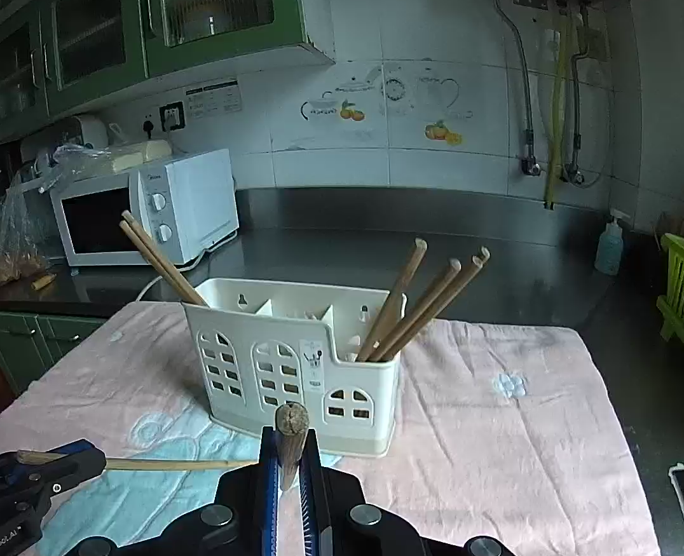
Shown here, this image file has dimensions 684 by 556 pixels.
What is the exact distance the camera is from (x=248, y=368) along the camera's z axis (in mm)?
330

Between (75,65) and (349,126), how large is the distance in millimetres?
759

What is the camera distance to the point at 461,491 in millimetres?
295

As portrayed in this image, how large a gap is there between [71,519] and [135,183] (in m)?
0.725

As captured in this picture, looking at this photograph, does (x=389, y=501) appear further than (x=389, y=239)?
No

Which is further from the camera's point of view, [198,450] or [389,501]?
[198,450]

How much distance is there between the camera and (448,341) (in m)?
0.519

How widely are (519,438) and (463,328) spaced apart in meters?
0.217

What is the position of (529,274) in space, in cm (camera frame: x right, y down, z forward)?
(41.3, -2.1, 79.1)

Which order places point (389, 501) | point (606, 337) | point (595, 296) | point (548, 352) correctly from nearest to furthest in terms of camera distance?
point (389, 501), point (548, 352), point (606, 337), point (595, 296)

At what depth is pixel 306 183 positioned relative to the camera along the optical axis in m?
1.098

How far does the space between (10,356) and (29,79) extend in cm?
88.2

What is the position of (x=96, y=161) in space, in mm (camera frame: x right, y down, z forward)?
(-614, -332, 842)

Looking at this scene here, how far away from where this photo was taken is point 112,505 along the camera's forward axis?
266mm

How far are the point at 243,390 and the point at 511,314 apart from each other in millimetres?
470

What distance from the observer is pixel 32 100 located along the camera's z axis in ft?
2.604

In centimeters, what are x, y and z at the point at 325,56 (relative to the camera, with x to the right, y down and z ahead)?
(-1.9, -54.0, 84.3)

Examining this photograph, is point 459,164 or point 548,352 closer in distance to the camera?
point 548,352

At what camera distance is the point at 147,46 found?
2.278 ft

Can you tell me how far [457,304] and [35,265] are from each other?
1168 millimetres

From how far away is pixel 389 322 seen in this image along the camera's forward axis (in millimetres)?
309

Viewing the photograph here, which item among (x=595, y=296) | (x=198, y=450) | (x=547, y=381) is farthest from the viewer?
(x=595, y=296)

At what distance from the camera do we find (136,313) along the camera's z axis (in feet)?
2.052
